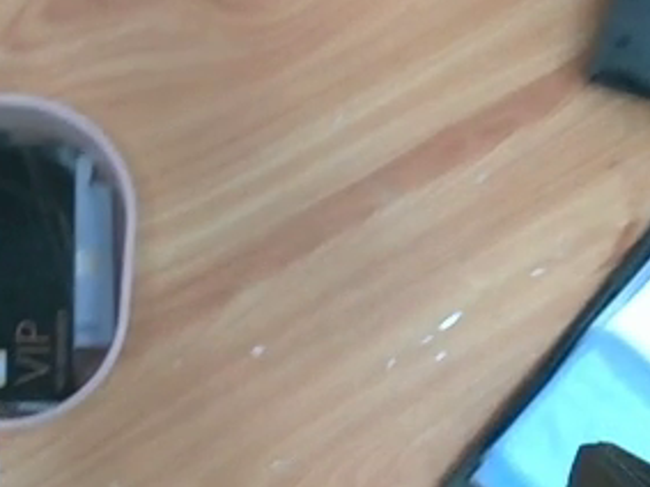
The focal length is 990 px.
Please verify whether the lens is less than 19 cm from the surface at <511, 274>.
No.
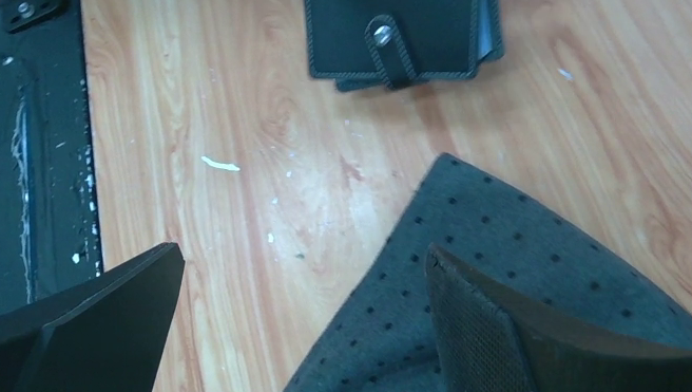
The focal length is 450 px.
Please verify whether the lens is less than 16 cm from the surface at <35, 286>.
No.
